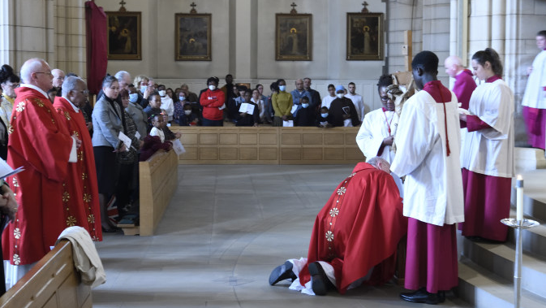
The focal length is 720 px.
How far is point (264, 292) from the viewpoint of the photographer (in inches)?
212

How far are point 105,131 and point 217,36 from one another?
1333 cm

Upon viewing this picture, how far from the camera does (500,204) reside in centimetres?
569

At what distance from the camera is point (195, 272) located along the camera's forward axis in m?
5.95

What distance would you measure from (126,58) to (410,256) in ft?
51.4

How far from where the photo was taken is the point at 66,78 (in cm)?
573

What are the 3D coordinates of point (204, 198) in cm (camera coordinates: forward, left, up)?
(970, 93, -60)

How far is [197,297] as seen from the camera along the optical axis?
525cm

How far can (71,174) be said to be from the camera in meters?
5.02

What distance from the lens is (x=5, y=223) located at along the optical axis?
3636mm

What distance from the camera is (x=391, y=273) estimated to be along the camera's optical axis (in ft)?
18.2

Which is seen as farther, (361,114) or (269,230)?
(361,114)

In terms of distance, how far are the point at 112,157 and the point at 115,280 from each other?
2152 millimetres

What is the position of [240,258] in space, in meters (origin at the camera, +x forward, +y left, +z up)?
(6.45, 0.29, -0.94)

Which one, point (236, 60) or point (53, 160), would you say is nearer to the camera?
point (53, 160)

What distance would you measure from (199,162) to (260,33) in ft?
24.4

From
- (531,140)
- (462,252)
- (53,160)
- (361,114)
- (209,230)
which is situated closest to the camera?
(53,160)

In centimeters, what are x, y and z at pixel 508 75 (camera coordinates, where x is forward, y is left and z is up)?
(1061, -341, 113)

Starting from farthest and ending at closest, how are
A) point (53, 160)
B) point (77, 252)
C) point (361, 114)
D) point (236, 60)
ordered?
point (236, 60)
point (361, 114)
point (53, 160)
point (77, 252)

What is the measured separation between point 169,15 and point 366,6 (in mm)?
5481

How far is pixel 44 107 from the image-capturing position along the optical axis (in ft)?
15.5

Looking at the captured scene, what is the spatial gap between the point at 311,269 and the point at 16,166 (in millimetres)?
2197

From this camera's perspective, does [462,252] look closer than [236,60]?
Yes
